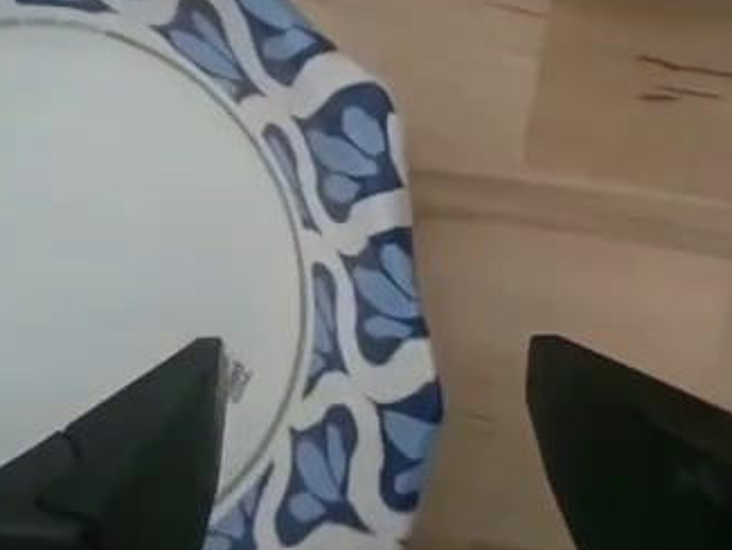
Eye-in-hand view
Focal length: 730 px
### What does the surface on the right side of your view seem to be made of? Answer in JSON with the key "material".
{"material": "wood"}

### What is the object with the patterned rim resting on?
The object with the patterned rim is resting on a wooden surface.

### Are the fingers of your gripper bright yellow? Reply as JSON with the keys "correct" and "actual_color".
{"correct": false, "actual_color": "black"}

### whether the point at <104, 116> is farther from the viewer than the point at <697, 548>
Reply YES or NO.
YES

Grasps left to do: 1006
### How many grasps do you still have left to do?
I have 1006 grasps left to do.

